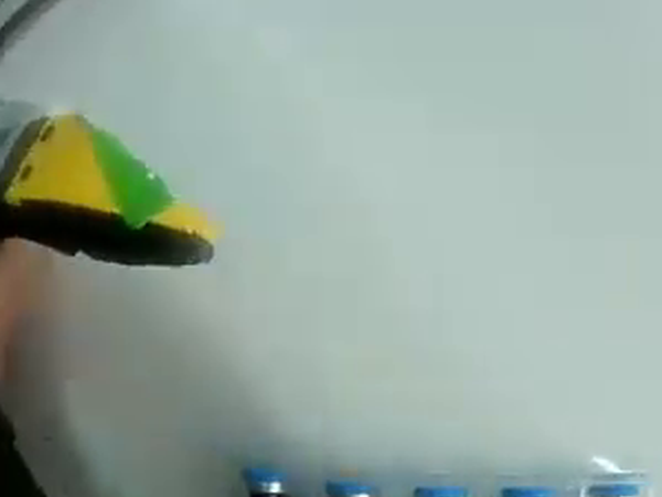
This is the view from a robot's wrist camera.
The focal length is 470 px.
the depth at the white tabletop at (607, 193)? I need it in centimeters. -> The white tabletop at (607, 193) sits about 14.6 centimeters away.
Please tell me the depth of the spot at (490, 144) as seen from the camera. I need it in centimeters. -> The depth is 16.4 centimeters.
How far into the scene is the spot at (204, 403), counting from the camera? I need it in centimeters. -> Somewhere near 15.0 centimeters.
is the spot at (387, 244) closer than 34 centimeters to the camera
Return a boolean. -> True
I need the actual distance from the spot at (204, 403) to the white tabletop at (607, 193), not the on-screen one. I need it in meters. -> Roughly 0.159 meters.
